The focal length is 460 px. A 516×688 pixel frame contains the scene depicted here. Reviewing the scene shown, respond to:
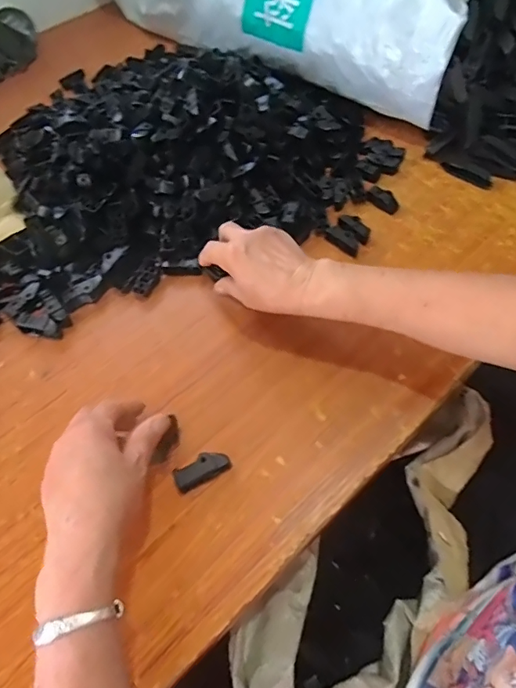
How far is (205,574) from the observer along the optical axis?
1.341 ft

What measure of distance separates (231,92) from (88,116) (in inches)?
7.45

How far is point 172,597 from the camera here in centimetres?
40.2

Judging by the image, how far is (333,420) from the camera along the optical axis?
453 millimetres

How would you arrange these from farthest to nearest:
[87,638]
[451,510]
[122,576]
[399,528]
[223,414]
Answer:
[399,528] → [451,510] → [223,414] → [122,576] → [87,638]

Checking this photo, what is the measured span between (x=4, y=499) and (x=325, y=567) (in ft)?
1.17

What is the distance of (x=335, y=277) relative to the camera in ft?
1.35

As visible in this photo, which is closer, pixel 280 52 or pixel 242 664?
pixel 242 664

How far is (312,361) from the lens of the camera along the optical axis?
48.1 cm

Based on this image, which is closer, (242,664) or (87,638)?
(87,638)

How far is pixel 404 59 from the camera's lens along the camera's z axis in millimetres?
545

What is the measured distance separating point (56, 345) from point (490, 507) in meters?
0.50

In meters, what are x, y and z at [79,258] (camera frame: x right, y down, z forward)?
(-0.213, -0.105, 0.550)

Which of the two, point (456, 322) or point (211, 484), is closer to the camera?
point (456, 322)

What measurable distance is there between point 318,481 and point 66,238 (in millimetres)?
385

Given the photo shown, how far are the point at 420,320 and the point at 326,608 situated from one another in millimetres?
365

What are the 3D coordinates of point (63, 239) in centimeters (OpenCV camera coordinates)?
(-22.8, -12.4, 53.6)

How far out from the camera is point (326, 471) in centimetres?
43.6

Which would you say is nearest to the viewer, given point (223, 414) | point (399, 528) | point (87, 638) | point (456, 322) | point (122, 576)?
point (87, 638)

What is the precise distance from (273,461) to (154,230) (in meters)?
0.30

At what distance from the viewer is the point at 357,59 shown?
1.866 feet

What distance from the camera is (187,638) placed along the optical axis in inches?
15.46

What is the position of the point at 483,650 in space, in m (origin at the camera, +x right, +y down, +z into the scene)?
(0.147, 0.197, 0.330)
